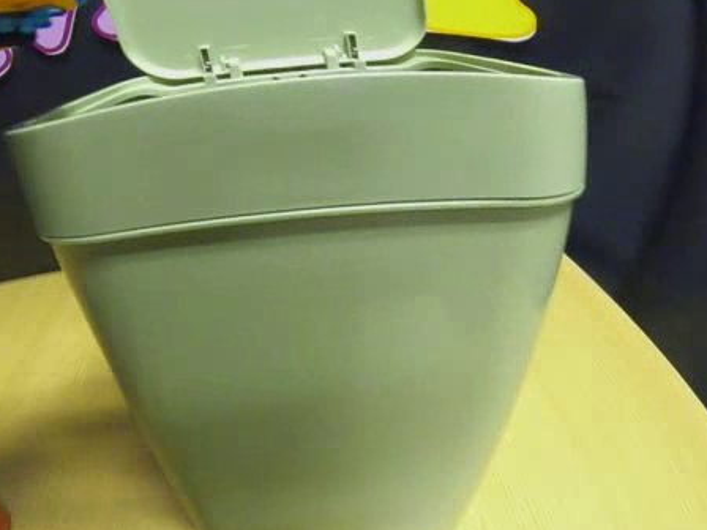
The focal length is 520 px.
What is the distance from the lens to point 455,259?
0.16 meters

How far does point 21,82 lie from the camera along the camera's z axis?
0.42 metres

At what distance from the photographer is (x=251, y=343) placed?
16.5cm

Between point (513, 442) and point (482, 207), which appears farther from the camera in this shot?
point (513, 442)

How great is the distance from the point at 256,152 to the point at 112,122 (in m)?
0.04

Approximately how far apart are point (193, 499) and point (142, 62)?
0.30 meters

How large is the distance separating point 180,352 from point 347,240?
73 mm

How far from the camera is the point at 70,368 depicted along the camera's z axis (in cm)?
43.2

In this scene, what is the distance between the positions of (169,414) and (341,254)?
0.10 m

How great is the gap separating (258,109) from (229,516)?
222mm

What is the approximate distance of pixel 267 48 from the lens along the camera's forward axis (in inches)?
11.42

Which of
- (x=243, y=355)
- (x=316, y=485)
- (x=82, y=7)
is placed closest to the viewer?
(x=243, y=355)

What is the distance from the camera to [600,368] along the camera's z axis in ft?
1.39

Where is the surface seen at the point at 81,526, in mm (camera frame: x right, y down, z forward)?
(-180, 199, 266)

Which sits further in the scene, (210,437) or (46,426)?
(46,426)

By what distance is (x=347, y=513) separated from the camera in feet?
0.76

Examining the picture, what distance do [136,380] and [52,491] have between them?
227mm

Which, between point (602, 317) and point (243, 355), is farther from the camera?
point (602, 317)

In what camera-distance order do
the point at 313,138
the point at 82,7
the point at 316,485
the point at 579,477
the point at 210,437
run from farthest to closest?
1. the point at 82,7
2. the point at 579,477
3. the point at 316,485
4. the point at 210,437
5. the point at 313,138

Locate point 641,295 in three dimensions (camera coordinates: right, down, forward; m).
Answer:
(0.465, 0.023, 0.720)

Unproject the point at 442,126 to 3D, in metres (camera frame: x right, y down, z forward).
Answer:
(0.026, -0.043, 0.134)

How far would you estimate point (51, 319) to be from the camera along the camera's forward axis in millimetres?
515

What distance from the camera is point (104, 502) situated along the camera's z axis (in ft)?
0.94
